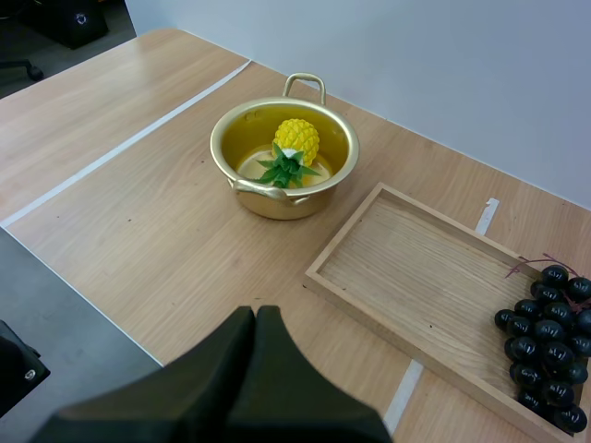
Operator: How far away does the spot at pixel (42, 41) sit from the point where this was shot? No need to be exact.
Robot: 182cm
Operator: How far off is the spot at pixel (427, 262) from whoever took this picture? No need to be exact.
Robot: 39cm
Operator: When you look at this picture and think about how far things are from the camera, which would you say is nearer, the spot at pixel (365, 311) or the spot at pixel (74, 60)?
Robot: The spot at pixel (365, 311)
